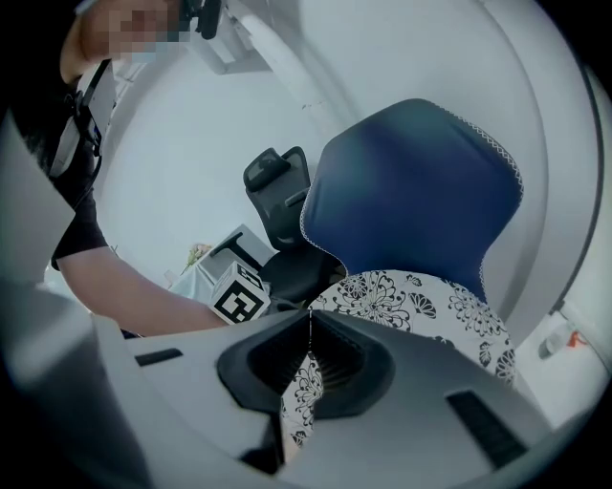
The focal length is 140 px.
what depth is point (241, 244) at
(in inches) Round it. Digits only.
35
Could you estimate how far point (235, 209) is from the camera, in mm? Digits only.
1133
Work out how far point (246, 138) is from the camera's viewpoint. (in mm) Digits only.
910
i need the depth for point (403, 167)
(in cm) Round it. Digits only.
23
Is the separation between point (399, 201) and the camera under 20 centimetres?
No.
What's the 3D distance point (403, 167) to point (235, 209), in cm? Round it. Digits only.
121
